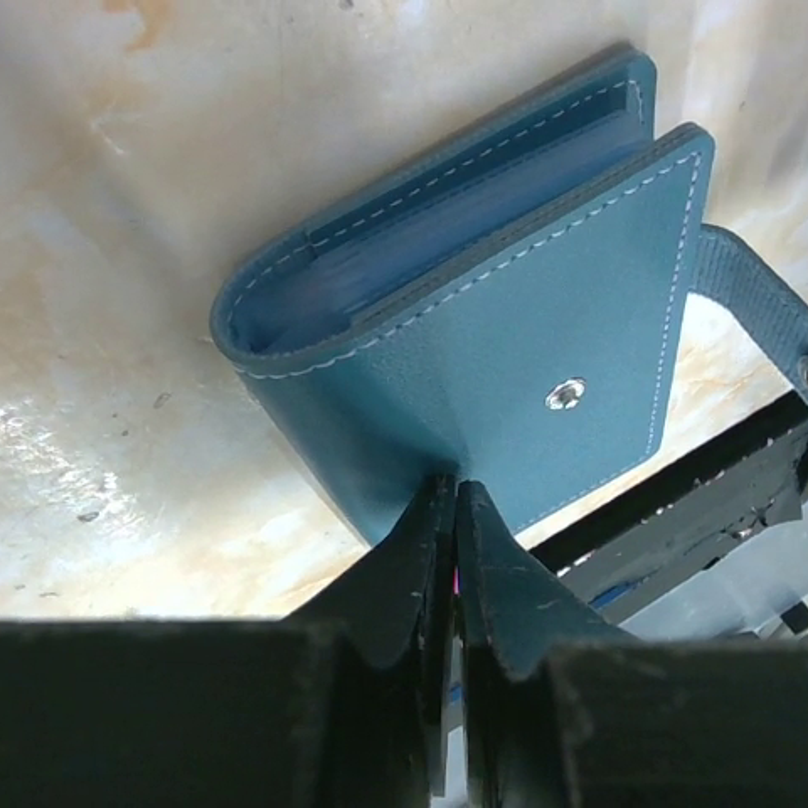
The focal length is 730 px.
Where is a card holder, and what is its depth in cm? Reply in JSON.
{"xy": [446, 327], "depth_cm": 10.3}
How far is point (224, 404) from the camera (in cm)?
12.2
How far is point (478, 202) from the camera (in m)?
0.103
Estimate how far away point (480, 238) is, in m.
0.101
